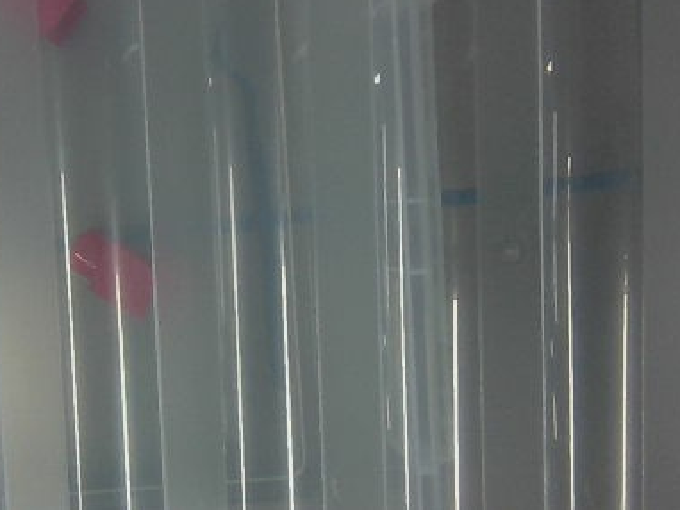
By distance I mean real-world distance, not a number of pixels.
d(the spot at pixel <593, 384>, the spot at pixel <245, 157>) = 15.9 cm
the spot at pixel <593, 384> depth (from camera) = 32.7 cm
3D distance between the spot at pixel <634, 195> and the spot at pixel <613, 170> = 1.3 cm
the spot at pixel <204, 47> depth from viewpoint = 29.7 cm
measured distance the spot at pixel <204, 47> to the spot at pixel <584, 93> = 14.2 cm
